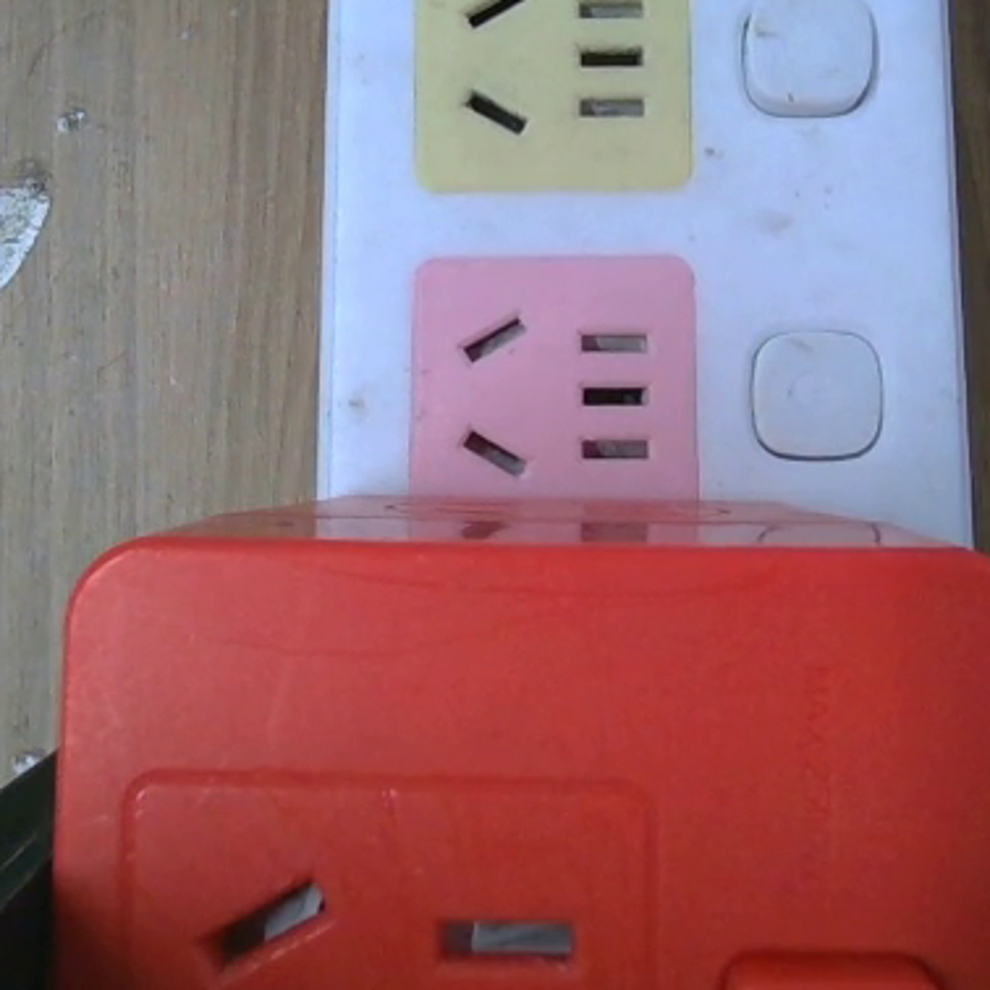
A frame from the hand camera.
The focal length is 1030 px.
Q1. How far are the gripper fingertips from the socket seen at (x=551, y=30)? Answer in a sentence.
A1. The socket seen at (x=551, y=30) is located 81 millimetres from the end effector's fingertips.

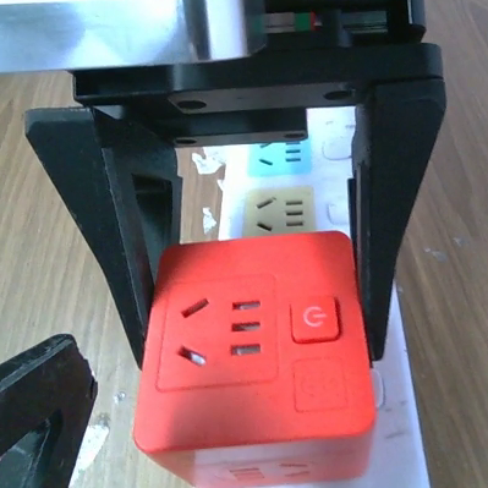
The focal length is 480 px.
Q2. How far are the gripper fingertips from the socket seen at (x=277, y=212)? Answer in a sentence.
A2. The socket seen at (x=277, y=212) is located 140 millimetres from the end effector's fingertips.

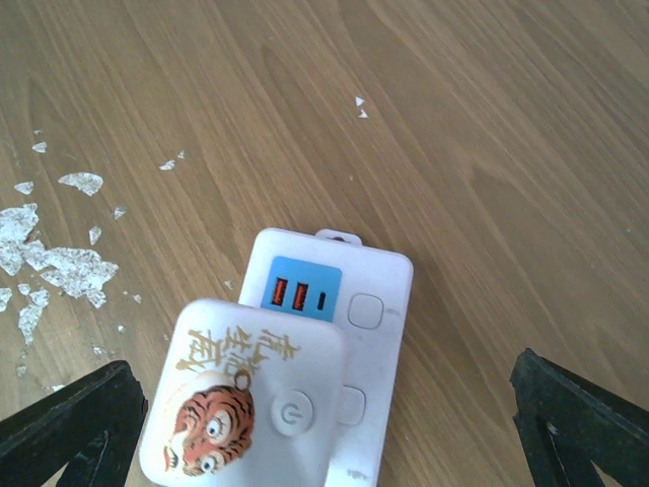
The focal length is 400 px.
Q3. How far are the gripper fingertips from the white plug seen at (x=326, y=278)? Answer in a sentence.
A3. The white plug seen at (x=326, y=278) is located 94 millimetres from the end effector's fingertips.

